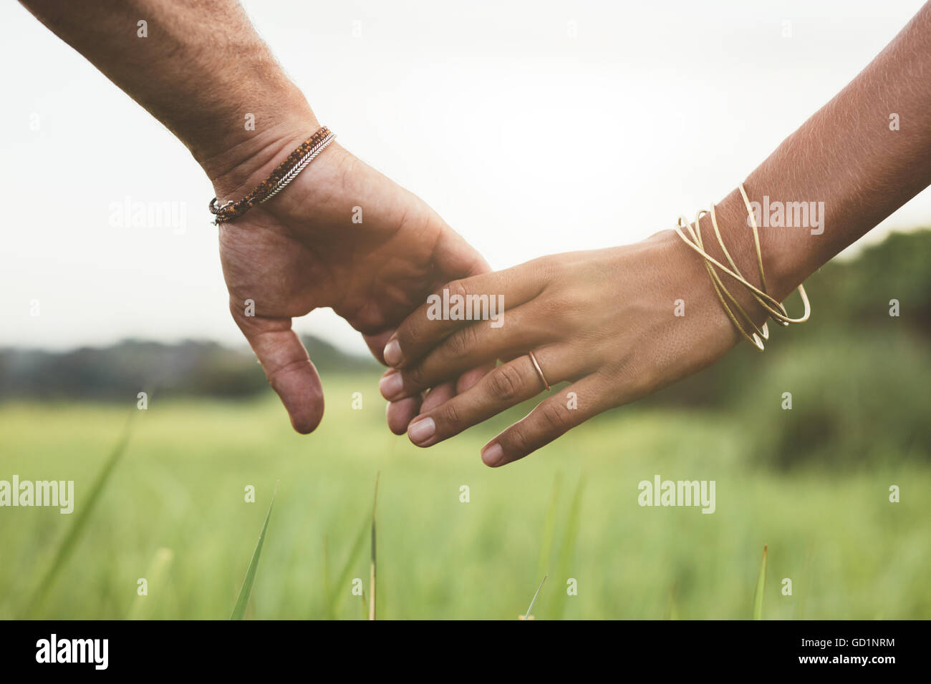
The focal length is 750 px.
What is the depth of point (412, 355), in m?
0.36
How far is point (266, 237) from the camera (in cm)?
35.6
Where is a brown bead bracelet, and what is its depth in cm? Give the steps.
Location: (275, 178)
Edges: (214, 225), (334, 133)
Span in the image = √((334 − 214)² + (225 − 133)²) = 151 px
Physical span ≈ 6.7 cm
Depth = focal length × physical span / span in the image = 750 × 6.7 / 151 = 33.3 cm
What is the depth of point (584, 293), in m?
0.32
